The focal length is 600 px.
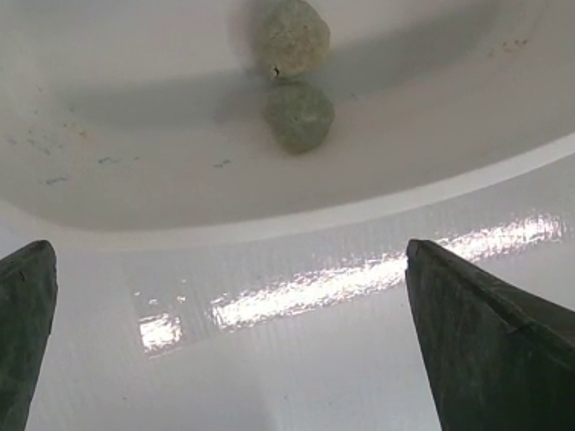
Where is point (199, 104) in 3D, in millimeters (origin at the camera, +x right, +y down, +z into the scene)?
(-40, -50, 263)

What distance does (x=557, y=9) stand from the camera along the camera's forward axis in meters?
0.266

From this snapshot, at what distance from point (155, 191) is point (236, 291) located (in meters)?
0.085

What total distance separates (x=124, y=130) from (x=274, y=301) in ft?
0.368

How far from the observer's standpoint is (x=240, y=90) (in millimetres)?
265

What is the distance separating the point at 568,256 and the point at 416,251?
22.3 cm

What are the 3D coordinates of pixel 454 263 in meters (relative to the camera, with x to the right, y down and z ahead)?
(0.035, 0.010, 0.127)

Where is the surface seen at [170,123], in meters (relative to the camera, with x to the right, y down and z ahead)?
(-0.052, -0.041, 0.261)

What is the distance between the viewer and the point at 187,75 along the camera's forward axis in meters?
0.259

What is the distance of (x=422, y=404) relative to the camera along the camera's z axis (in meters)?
0.338

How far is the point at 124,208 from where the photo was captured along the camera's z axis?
0.688 feet

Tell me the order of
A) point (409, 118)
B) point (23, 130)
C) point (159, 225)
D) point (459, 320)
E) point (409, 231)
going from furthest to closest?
point (409, 231), point (409, 118), point (23, 130), point (159, 225), point (459, 320)

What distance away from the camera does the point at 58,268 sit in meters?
0.270

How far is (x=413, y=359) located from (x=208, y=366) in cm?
11.0

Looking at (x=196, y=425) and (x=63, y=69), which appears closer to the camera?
(x=63, y=69)

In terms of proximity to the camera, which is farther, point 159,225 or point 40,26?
point 40,26

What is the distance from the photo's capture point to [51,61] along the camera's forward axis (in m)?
0.244

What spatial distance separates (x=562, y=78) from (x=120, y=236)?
189 mm

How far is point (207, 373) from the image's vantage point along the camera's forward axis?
303 mm

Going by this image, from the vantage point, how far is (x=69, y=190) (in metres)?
0.215

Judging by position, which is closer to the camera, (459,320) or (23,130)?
(459,320)

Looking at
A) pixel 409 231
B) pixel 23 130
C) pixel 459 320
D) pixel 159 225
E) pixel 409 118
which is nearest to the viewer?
pixel 459 320
